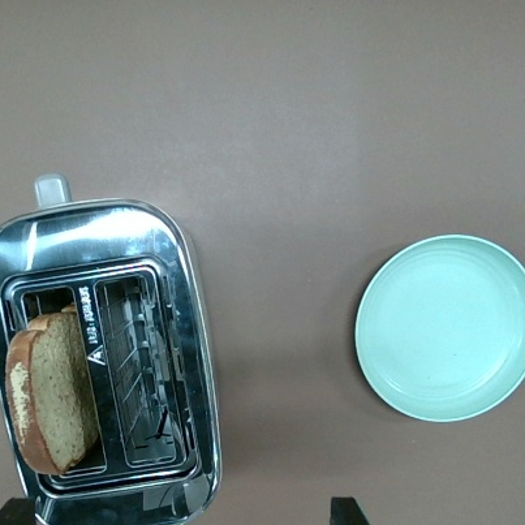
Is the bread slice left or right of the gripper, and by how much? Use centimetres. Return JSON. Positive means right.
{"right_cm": -10.0}
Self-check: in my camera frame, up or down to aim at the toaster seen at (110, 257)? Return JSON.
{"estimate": "up"}
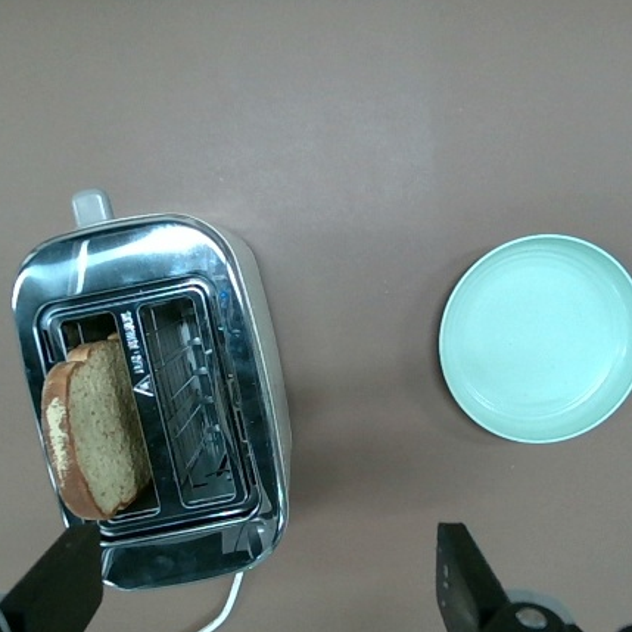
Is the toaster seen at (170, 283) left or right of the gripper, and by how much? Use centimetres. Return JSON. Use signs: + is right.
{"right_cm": -7.6}
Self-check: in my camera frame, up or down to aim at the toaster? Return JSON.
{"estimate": "up"}
